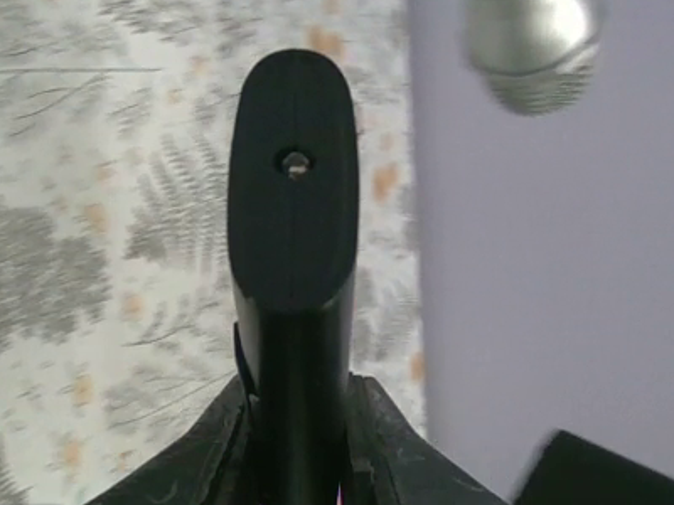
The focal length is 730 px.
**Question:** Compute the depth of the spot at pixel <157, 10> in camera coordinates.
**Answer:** About 46.7 centimeters.

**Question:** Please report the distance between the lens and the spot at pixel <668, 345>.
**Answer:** About 81.4 centimeters.

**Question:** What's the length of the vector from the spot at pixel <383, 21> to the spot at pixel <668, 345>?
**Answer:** About 48.4 centimeters.

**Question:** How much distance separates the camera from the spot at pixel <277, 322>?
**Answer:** About 7.7 centimeters.

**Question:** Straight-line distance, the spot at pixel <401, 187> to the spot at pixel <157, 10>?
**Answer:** About 44.6 centimeters.

